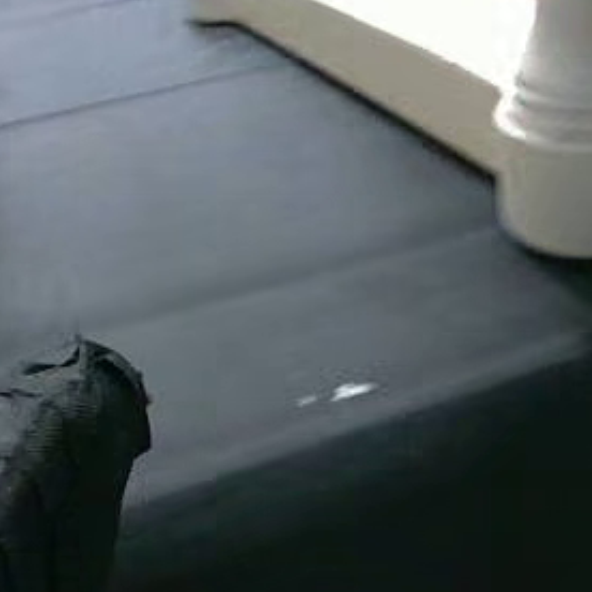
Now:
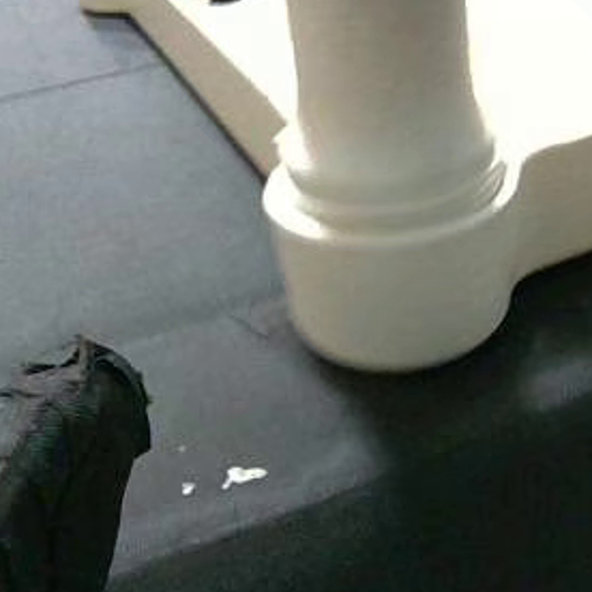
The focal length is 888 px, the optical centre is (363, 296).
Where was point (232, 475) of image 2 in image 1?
[342, 391]
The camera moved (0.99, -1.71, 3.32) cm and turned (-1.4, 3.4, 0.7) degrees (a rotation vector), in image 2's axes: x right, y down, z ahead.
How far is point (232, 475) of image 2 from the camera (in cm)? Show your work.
Same point in image 1: (342, 391)
Lens distortion: small
Without the rotation = (342, 391) rotated by (1.4, -3.4, -0.7) degrees = (290, 370)
Shift in y = 370 − 475 = -105 px
Pixels from centre = 370 − 296 = 74 px
Depth = (focal length × move down − pixels from centre × move ahead) ÷ shift = (888 × (-1.71) − 74 × 3.32) ÷ (-105) = (-1518.48 − 245.68) ÷ (-105) = -1764.16 ÷ (-105) = 16.8 cm
